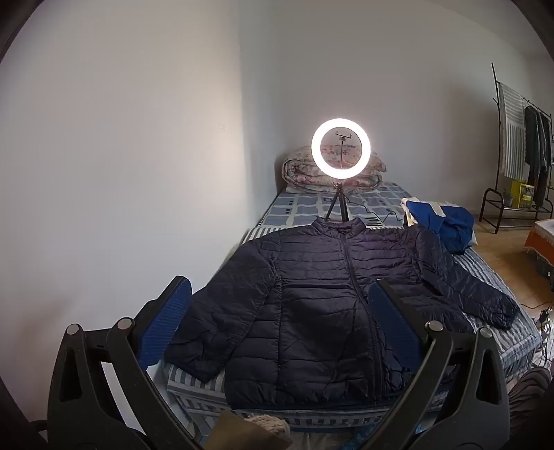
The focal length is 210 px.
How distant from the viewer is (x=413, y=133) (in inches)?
62.76

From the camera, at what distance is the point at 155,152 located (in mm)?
368

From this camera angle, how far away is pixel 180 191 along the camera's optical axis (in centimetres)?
47.3

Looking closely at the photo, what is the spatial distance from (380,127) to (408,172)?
0.508 metres

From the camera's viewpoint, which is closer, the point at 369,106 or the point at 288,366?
the point at 288,366

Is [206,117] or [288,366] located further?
[206,117]

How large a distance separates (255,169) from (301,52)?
1442 mm

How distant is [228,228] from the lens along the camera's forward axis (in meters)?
0.755

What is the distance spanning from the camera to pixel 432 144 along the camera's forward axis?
1.574 m

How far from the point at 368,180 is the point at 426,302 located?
1177mm

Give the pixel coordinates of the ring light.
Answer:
(341, 149)

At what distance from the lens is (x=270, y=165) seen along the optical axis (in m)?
1.361

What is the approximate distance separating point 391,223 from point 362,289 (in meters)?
0.566

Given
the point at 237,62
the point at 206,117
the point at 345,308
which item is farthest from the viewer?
the point at 237,62

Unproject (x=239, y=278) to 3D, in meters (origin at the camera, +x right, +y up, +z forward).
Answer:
(-0.117, -0.172, 0.602)

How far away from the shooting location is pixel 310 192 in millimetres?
1531

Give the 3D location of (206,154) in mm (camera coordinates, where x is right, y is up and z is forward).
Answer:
(-214, 194, 581)

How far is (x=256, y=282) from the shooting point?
1.862ft
